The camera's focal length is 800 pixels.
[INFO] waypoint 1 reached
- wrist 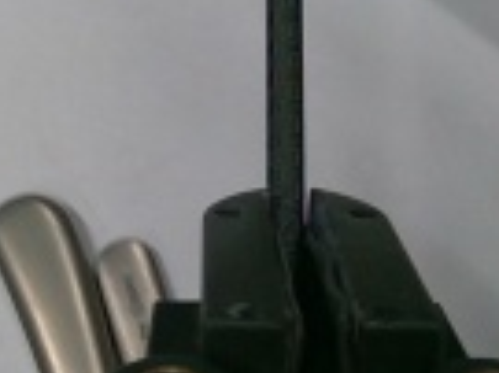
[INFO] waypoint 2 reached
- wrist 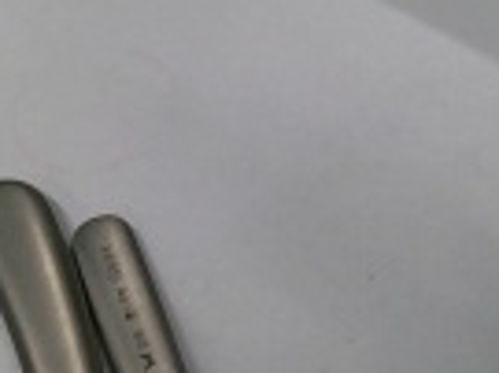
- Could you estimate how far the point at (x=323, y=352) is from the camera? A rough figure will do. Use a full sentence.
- Seen from the camera, the point at (x=323, y=352) lies at a depth of 14 cm.
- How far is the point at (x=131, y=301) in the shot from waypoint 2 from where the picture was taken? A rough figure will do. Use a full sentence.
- The range from the camera to the point at (x=131, y=301) in the shot from waypoint 2 is 15 cm.
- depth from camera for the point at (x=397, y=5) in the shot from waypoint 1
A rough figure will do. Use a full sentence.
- The camera sees the point at (x=397, y=5) in the shot from waypoint 1 at a depth of 19 cm.
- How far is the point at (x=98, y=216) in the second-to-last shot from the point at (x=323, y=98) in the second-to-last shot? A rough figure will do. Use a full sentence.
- The real-world distance between the point at (x=98, y=216) in the second-to-last shot and the point at (x=323, y=98) in the second-to-last shot is approximately 6 cm.
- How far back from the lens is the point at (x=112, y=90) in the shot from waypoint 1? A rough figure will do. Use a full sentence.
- The point at (x=112, y=90) in the shot from waypoint 1 has a depth from the camera of 19 cm.
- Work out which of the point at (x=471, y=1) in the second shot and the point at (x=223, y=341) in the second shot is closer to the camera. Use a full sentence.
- Of the point at (x=471, y=1) in the second shot and the point at (x=223, y=341) in the second shot, nearest the camera position is the point at (x=223, y=341) in the second shot.
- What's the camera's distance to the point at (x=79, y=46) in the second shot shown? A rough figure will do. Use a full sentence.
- Relative to the camera, the point at (x=79, y=46) in the second shot shown sits at a depth of 20 cm.
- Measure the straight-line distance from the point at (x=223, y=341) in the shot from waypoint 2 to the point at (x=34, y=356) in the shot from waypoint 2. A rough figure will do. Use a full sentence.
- The estimated distance from the point at (x=34, y=356) in the shot from waypoint 2 to the point at (x=223, y=341) in the shot from waypoint 2 is 3 cm.
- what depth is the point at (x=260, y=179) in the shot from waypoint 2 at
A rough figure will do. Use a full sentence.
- The picture puts the point at (x=260, y=179) in the shot from waypoint 2 at a depth of 17 cm.
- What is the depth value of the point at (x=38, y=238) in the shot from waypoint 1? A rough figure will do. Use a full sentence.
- The distance between the lens and the point at (x=38, y=238) in the shot from waypoint 1 is 17 cm.
